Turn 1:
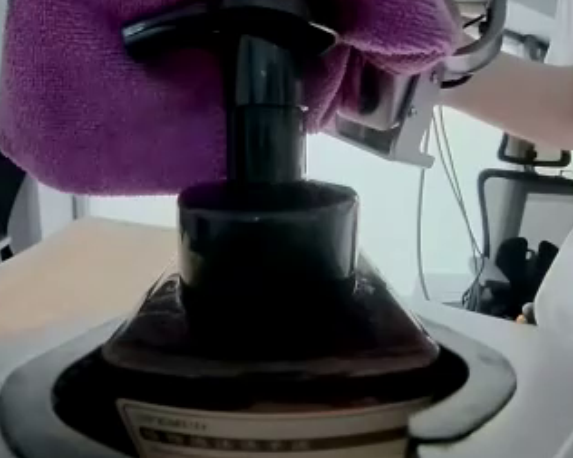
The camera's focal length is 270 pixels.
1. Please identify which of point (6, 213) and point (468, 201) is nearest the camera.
point (6, 213)
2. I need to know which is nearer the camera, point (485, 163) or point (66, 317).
point (66, 317)
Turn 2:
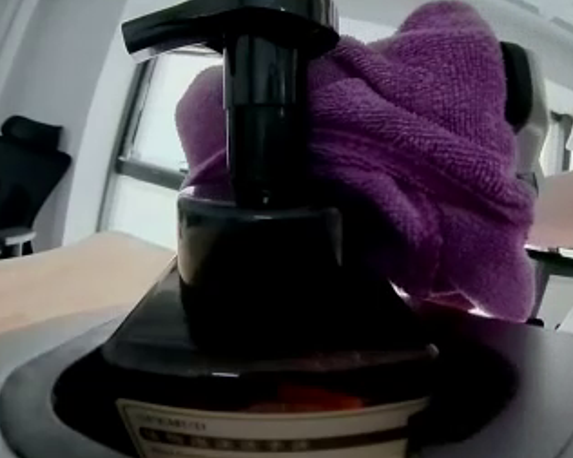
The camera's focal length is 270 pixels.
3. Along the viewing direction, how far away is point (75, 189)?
approximately 112.6 centimeters
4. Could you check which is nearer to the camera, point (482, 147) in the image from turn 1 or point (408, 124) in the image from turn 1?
point (408, 124) in the image from turn 1
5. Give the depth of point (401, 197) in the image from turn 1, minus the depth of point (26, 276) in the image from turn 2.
86.4 centimeters
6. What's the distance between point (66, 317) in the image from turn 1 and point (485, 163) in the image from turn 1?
approximately 150.5 centimeters
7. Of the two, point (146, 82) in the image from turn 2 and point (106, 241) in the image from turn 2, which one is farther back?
point (146, 82) in the image from turn 2
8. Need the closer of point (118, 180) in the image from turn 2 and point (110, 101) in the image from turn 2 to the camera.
point (110, 101) in the image from turn 2
